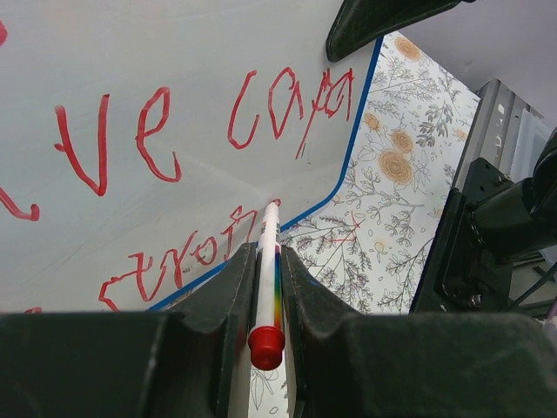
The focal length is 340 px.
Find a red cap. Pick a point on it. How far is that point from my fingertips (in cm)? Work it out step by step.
Where the fingertips would meet: pixel (268, 253), depth ≈ 14.9 cm
Red cap: pixel (265, 341), depth ≈ 9.2 cm
Forward = object depth - fingertip depth = 9.2 - 14.9 = -5.7 cm
Right of the fingertips ≈ 0.0 cm
Down from the fingertips ≈ 1.7 cm
Straight-line distance = √(forward² + right² + down²) = √((-5.7)² + 0.0² + 1.7²) = 5.9 cm
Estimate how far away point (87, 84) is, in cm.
9.9
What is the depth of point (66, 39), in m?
0.089
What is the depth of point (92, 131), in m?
0.108
